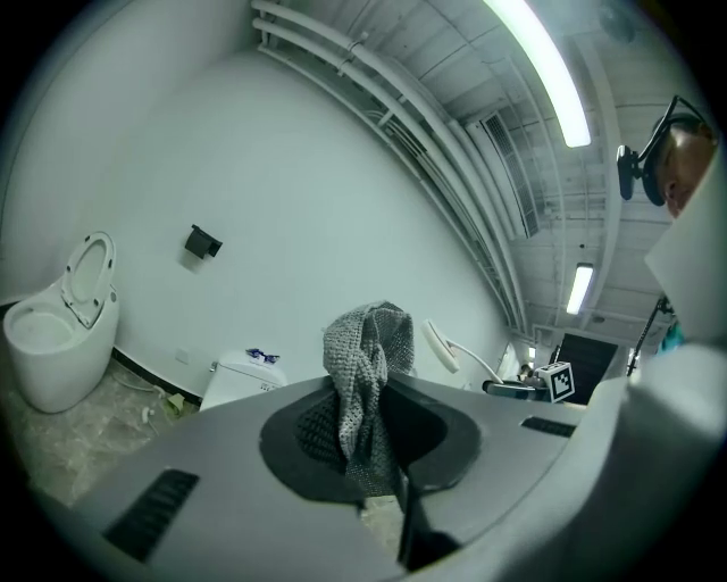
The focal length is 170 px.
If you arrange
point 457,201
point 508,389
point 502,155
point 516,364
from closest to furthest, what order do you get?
point 508,389 < point 502,155 < point 457,201 < point 516,364

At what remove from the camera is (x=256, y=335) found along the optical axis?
0.93 metres

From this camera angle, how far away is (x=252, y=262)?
89.1 cm

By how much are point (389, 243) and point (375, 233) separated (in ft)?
0.50

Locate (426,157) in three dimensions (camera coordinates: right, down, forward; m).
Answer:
(0.561, -1.166, 1.268)

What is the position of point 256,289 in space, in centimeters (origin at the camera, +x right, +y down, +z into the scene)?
(-63.2, 0.9, 91.4)

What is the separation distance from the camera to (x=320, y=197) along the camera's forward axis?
3.463 ft

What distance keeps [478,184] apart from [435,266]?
34.64 inches

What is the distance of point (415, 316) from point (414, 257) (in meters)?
0.58

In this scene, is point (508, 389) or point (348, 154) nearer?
point (508, 389)

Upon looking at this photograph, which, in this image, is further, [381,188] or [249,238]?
[381,188]

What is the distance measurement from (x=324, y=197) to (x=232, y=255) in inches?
26.97

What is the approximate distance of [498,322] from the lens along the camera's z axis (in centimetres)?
294.5

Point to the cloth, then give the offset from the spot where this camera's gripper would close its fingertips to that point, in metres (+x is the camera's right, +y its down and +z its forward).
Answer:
(366, 381), offset (-0.007, -0.002, -0.022)

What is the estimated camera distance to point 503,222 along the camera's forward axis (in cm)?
140.7

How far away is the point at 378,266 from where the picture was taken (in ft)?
4.44

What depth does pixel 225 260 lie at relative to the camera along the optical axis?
0.81m

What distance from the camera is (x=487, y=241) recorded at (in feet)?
5.42
